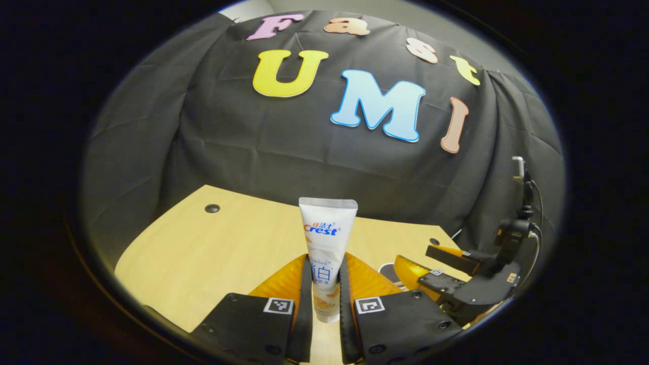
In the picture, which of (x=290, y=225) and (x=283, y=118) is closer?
(x=290, y=225)

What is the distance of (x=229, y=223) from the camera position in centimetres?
44.2

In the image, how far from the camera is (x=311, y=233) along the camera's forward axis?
0.104 metres

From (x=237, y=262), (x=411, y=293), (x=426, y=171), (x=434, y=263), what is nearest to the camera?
(x=411, y=293)

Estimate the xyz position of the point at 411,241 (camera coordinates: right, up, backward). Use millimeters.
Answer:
(346, -245, -541)

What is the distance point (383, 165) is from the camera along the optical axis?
70.5 centimetres

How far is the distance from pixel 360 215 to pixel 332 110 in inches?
23.03

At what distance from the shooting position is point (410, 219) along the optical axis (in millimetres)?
806

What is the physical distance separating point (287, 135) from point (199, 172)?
57.9cm

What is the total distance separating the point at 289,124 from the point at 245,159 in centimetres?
28.4

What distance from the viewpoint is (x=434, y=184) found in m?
0.730

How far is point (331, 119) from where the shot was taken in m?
0.649

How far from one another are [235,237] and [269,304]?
1.343ft

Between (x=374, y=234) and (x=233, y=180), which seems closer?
(x=374, y=234)

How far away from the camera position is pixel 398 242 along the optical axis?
529mm

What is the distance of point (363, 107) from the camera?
622 mm

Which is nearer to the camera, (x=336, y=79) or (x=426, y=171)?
(x=336, y=79)

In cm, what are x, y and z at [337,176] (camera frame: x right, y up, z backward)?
(5.9, 5.3, -73.4)

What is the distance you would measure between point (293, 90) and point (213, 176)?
647mm

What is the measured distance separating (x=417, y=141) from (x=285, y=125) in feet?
2.022

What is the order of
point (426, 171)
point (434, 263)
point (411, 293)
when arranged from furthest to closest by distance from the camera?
point (426, 171)
point (434, 263)
point (411, 293)

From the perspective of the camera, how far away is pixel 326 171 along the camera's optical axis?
726mm

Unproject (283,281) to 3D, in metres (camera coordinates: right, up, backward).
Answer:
(-0.028, -0.073, -0.091)
